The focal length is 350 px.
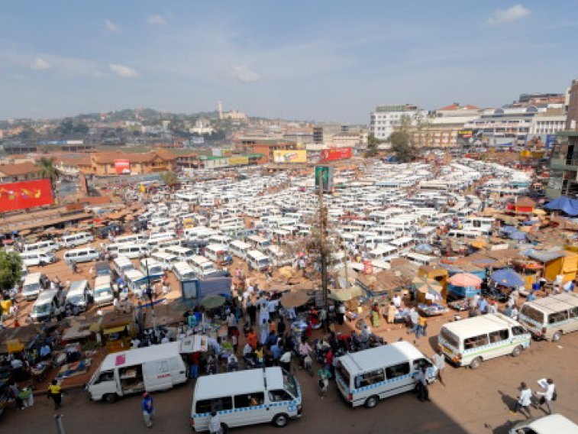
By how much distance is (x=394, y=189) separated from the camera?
157ft

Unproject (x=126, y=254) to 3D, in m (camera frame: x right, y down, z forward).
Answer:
(-12.67, 2.95, 27.77)

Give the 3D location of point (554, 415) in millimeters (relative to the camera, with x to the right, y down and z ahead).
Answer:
(5554, 4141, 7326)

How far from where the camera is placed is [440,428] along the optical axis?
868 cm

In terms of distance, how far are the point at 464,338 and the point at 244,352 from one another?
6.91 m

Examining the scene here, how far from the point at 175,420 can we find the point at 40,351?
679 centimetres

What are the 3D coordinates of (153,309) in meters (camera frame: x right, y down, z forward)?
(-5.62, 3.83, 14.80)

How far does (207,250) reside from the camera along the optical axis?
26890 millimetres

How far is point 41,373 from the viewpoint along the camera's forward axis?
11.6m

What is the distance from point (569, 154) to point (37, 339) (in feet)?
127

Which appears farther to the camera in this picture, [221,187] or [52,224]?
[221,187]

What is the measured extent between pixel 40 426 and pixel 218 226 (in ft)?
78.3

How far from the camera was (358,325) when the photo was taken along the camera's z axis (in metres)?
13.8

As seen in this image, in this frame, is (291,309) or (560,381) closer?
(560,381)

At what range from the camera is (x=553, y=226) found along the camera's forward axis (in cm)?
2579

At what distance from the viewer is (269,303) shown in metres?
15.4

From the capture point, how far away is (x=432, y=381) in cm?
1024

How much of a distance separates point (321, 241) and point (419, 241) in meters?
15.4

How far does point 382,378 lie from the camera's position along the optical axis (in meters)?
9.41

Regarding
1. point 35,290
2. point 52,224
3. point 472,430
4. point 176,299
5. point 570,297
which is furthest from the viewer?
point 52,224

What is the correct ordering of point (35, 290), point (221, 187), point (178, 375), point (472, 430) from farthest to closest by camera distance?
point (221, 187) > point (35, 290) > point (178, 375) > point (472, 430)

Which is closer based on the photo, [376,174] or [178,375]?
[178,375]

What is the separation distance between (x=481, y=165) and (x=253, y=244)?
53.7m
